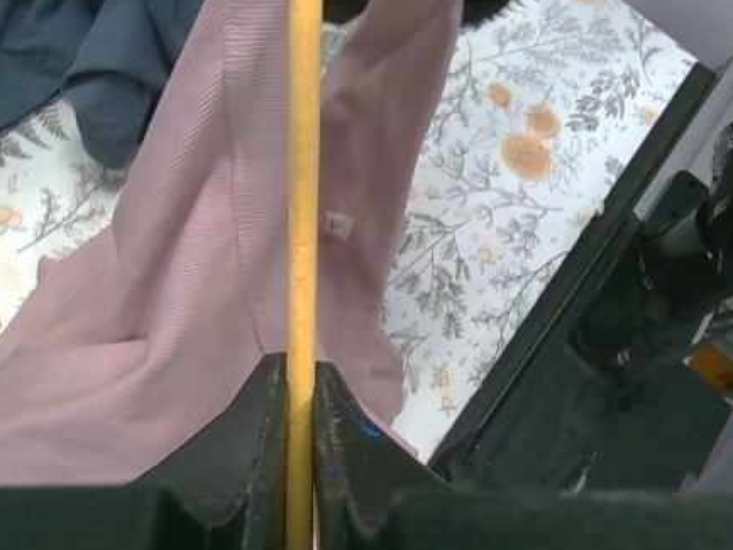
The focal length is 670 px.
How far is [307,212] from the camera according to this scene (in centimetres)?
12.9

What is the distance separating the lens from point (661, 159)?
1.801 ft

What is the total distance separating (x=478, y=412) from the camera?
1.314ft

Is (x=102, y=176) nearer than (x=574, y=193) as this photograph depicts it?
Yes

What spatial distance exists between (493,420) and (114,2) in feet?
1.048

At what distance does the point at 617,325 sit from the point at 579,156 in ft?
0.458

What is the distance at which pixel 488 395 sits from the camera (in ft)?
1.338

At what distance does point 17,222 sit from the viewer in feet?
1.157

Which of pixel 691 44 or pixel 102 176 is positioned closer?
pixel 102 176

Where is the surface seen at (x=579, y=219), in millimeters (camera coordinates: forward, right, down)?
(492, 152, -40)

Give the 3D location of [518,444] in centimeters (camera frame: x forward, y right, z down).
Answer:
(40.1, 9.0, 10.1)

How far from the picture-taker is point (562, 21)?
0.583 m

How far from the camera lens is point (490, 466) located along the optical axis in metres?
0.389

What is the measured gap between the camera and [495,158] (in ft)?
1.608

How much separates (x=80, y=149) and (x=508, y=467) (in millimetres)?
315

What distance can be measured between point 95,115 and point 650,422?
0.382 metres

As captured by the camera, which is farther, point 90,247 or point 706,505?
point 90,247

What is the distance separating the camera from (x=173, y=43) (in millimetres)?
363

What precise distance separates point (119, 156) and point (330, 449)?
0.315 metres

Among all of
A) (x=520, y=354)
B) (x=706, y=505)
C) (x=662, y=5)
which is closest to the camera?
(x=706, y=505)

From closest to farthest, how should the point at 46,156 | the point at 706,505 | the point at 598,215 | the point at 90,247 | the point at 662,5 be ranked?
the point at 706,505
the point at 90,247
the point at 46,156
the point at 598,215
the point at 662,5

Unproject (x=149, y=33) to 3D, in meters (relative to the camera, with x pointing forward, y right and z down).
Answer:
(0.354, -0.118, -0.131)

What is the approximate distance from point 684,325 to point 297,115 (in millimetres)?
417
